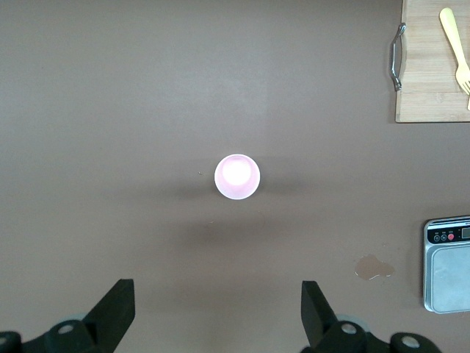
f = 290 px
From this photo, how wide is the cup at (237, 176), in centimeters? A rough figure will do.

8 cm

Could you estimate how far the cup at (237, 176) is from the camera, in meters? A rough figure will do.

0.55 m

